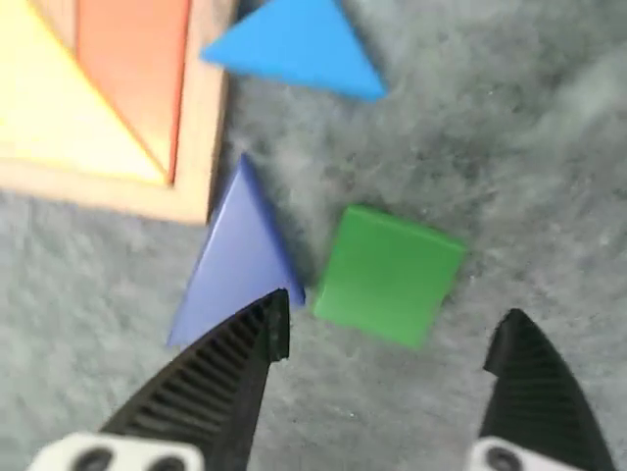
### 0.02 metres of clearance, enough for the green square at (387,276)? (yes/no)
no

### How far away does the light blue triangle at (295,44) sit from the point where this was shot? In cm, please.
11.1

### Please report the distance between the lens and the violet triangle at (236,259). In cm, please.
13.0

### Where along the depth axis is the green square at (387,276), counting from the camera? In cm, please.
13.0

